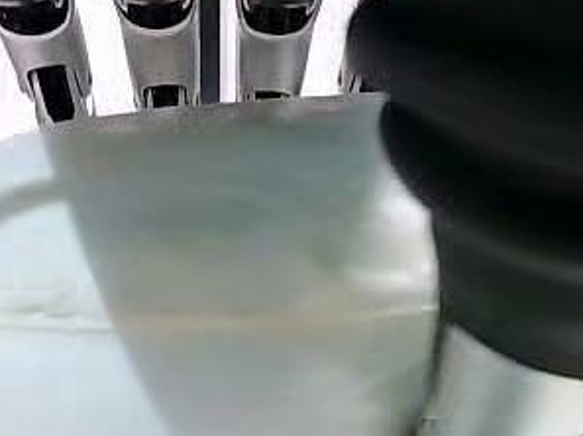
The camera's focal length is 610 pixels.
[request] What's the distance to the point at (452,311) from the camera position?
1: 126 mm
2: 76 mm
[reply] 2
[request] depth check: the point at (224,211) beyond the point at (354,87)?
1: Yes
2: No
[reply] 2
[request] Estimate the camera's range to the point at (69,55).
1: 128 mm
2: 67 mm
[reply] 1
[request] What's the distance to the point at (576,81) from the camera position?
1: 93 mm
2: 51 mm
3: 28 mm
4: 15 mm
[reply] 2
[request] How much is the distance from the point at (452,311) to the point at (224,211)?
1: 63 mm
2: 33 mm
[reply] 2
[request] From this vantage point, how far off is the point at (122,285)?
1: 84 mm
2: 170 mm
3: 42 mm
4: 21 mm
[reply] 1
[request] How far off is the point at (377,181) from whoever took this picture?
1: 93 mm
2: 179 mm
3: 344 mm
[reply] 1
